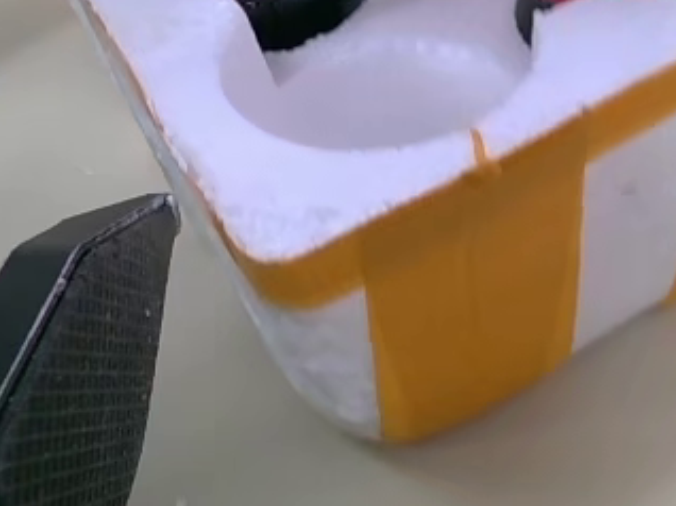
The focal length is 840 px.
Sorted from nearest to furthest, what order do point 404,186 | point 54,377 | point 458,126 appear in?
point 54,377 < point 404,186 < point 458,126

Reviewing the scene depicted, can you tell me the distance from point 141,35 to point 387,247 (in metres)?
0.078

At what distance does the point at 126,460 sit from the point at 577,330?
0.151 m

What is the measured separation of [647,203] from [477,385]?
5.9cm

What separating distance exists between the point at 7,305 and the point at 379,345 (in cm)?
10.5

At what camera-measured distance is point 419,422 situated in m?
0.204

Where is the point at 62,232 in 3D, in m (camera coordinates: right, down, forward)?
(-0.027, -0.002, 0.083)

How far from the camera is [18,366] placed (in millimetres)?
64

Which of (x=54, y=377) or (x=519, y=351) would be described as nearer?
(x=54, y=377)

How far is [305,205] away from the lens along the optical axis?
0.142 meters

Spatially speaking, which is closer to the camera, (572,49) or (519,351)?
(572,49)

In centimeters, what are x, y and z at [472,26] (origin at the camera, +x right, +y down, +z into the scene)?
(3.5, -5.9, 21.6)

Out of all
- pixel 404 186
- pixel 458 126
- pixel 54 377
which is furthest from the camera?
pixel 458 126

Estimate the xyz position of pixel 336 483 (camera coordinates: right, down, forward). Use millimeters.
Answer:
(0, 60, 229)

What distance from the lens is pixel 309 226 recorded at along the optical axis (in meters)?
0.139

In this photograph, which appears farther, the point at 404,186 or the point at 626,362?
the point at 626,362

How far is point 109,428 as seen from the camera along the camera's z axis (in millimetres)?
78

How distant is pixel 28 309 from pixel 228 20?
0.124m

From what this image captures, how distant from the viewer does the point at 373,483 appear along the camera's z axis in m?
0.228

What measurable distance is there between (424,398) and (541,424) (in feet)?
0.167

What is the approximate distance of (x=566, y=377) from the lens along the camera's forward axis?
0.237m

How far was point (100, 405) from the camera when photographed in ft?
0.251

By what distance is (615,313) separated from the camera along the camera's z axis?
8.44 inches
